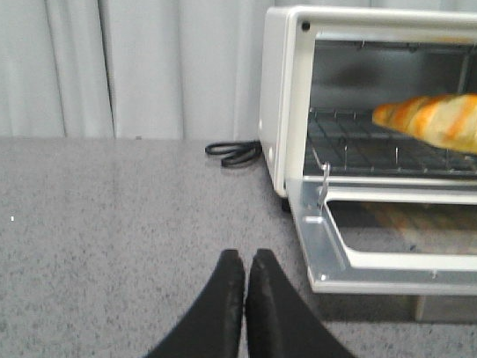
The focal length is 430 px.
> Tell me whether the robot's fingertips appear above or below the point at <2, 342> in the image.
above
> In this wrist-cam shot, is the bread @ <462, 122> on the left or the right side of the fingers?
right
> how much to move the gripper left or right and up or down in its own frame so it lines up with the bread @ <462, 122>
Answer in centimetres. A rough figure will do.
20 cm to the right; 4 cm down
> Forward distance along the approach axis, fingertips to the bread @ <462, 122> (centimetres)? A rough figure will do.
29 cm
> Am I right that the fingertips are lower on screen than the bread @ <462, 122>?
yes
